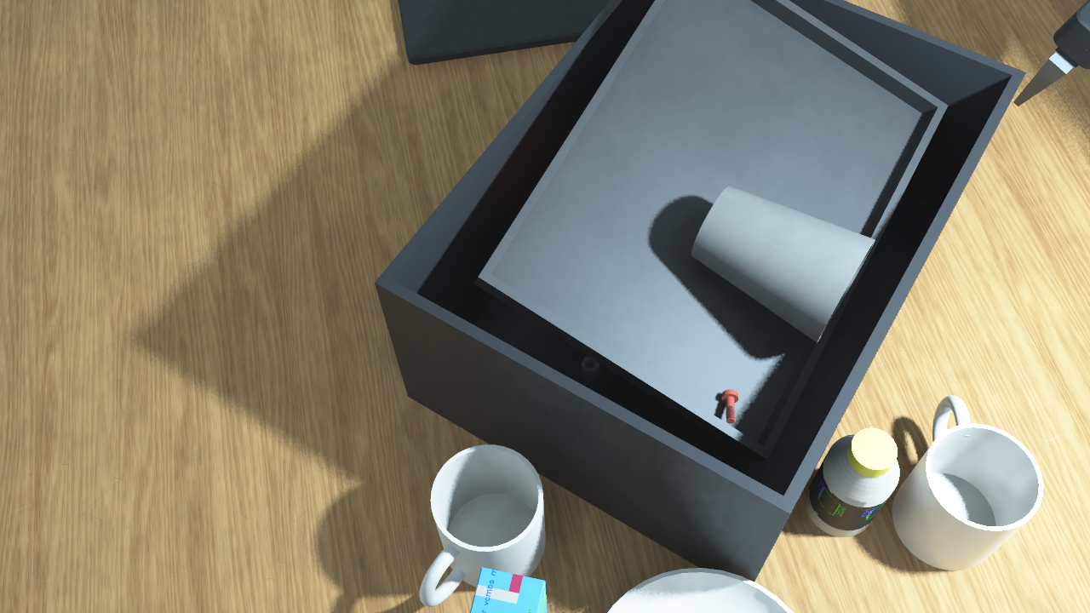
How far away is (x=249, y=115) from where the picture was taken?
0.99 m

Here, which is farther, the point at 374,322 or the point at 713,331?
the point at 374,322

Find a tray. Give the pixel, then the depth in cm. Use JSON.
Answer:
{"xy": [664, 174], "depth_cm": 76.3}

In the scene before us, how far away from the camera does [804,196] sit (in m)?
0.78

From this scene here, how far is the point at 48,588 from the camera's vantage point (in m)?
0.77

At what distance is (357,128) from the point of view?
0.98 metres

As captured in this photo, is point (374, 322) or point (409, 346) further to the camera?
point (374, 322)

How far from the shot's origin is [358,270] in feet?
2.96

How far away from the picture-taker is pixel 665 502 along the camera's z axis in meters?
0.70

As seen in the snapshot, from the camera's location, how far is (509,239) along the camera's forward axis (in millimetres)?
711

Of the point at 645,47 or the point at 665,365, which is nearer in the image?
the point at 665,365

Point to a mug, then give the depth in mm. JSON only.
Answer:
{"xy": [970, 487], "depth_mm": 788}

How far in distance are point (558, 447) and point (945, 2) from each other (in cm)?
64.3

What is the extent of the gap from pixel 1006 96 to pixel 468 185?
0.40m

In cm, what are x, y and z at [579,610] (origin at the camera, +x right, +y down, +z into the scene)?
(2.5, 21.7, 75.0)

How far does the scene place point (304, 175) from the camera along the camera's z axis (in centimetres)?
95.6

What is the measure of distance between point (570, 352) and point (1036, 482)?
35.1cm

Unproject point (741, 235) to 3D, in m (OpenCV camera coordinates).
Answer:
(0.130, -0.047, 0.697)

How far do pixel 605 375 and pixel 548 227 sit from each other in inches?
6.28
